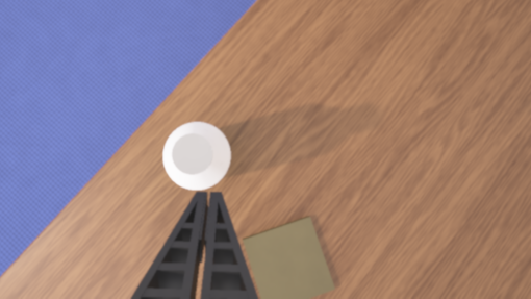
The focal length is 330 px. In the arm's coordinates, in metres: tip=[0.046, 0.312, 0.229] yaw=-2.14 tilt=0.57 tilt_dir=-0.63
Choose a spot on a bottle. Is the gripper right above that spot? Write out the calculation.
Bottle: pixel (197, 155)
Where the gripper would land: (216, 180)
Offset right in the image: about -0.014 m
Offset up in the image: about 0.020 m
Image right, in the arm's axes = (cos(yaw), sin(yaw)) = (cos(-2.14), sin(-2.14)) = (-0.539, -0.842)
Image up, in the arm's axes = (-sin(yaw), cos(yaw)) = (0.842, -0.539)
Move = offset right * image right + offset up * image up = -0.014 * (-0.539, -0.842) + 0.020 * (0.842, -0.539) = (0.024, 0.001) m
New position = tip + move = (0.046, 0.312) + (0.024, 0.001) = (0.070, 0.313) m
Length of the move = sqrt(0.024^2 + 0.001^2) = 0.024 m
Lined up (within 0.02 m)? 0.024 >= 0.02, so no
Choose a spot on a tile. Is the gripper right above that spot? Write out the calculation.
Tile: pixel (288, 262)
Where the gripper would land: (216, 180)
Offset right in the image: about 0.081 m
Offset up in the image: about -0.095 m
Image right, in the arm's axes = (cos(yaw), sin(yaw)) = (cos(-2.14), sin(-2.14)) = (-0.539, -0.842)
Image up, in the arm's axes = (-sin(yaw), cos(yaw)) = (0.842, -0.539)
Move = offset right * image right + offset up * image up = 0.081 * (-0.539, -0.842) + (-0.095) * (0.842, -0.539) = (-0.124, -0.017) m
New position = tip + move = (0.046, 0.312) + (-0.124, -0.017) = (-0.078, 0.295) m
Length of the move = sqrt((-0.124)^2 + (-0.017)^2) = 0.125 m
Lined up (within 0.02 m)? 0.125 >= 0.02, so no
